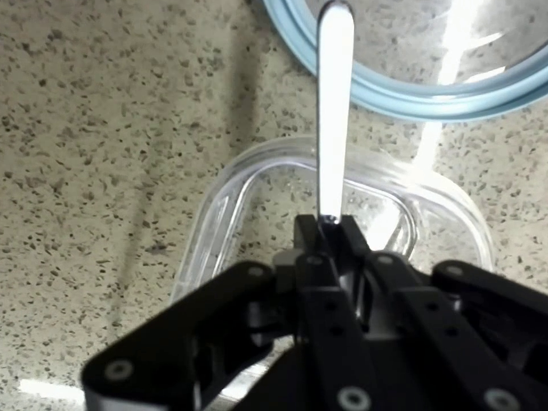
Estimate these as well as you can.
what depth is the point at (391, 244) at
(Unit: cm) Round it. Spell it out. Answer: twenty-four centimetres
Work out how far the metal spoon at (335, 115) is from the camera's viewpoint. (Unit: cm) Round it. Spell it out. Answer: fifteen centimetres
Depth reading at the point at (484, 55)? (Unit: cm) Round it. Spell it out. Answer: twenty-one centimetres
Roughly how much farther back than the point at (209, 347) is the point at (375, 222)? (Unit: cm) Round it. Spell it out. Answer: thirteen centimetres
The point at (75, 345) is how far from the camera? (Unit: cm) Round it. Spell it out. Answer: twenty-six centimetres
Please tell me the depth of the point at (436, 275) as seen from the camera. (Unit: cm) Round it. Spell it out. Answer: thirteen centimetres
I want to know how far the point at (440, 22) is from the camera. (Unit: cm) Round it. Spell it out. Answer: twenty-one centimetres
